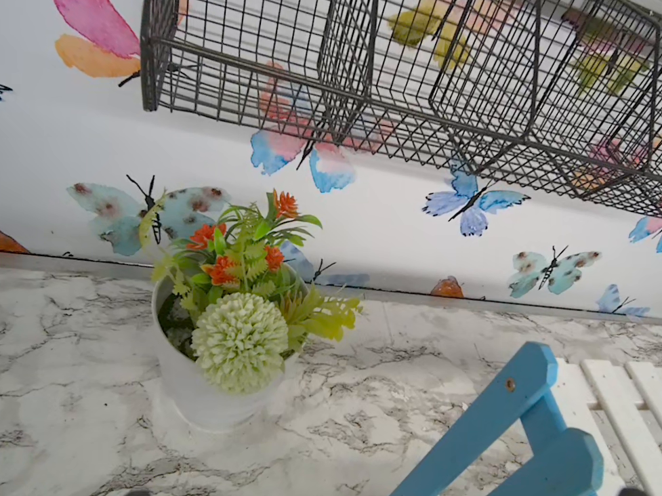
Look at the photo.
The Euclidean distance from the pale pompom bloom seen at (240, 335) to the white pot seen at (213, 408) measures four inches.
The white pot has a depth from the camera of fifteen inches.
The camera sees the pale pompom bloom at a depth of twelve inches.
